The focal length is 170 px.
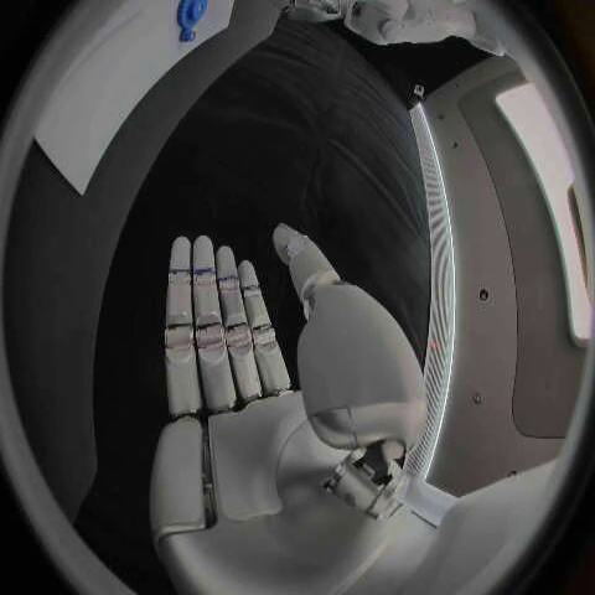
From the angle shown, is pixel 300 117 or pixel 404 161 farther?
pixel 404 161

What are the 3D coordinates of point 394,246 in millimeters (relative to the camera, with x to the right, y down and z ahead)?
(620, -247, 891)

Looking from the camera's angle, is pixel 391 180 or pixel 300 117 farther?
pixel 391 180

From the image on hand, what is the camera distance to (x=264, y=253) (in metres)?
0.585

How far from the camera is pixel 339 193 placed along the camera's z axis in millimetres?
760

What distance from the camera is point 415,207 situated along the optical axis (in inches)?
42.67

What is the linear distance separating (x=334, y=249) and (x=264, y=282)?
0.333 m

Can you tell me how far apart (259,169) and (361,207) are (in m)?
0.547

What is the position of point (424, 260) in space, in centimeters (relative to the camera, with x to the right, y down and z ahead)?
(99.6, -21.6, 102.4)

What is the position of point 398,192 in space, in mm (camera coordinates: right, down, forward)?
(780, -615, 1001)

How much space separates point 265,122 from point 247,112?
0.103 meters

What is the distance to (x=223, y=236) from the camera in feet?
1.740

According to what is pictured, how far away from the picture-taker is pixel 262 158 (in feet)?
2.019

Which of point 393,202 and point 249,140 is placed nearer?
point 249,140

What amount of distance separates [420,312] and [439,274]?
376mm

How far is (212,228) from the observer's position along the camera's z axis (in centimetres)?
51.6

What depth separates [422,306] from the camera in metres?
0.945

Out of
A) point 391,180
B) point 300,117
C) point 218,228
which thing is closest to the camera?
point 218,228

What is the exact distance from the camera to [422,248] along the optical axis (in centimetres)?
103.2

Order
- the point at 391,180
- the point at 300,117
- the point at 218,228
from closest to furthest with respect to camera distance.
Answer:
the point at 218,228
the point at 300,117
the point at 391,180

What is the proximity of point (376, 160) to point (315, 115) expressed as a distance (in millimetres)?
492

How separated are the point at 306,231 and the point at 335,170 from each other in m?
0.376

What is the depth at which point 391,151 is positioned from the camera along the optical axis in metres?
1.061
